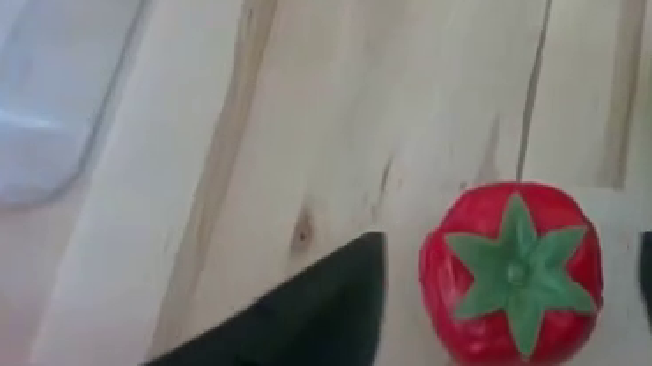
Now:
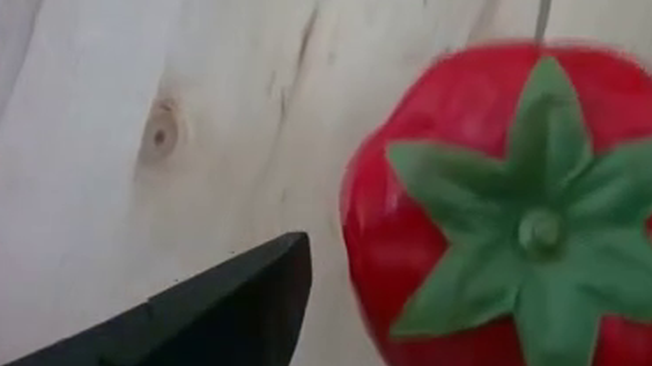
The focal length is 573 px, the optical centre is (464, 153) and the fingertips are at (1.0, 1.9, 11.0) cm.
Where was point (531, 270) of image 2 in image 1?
[512, 290]
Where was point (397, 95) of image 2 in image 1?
[444, 209]
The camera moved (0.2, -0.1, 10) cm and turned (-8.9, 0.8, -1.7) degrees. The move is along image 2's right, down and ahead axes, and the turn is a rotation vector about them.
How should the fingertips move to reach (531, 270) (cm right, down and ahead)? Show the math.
Match in image 1: (512, 290)
Lens distortion: small
Corrected for the turn = (512, 290) rotated by (8.9, -0.8, 1.7) degrees = (500, 200)
Parallax in y = 200 − 270 = -70 px
Pixels from centre = 200 − 153 = 47 px
Depth = (focal length × move down − pixels from centre × move ahead) / parallax = (573 × (-0.1) − 47 × 10) / (-70) = (-57.3 − 470) / (-70) = -527.3 / (-70) = 7.5 cm
Right of the camera = (x − centre x) × depth / focal length = (531 − 464) × 7.5 / 573 = 0.9 cm
Down from the camera = (y − centre y) × depth / focal length = (270 − 153) × 7.5 / 573 = 1.5 cm
From the fingertips = (right, down, depth) − fingertips = (0.9, 1.5, 7.5) − (1.0, 1.9, 11.0) = (-0.1, -0.4, -3.5) cm
Between the fingers? maybe
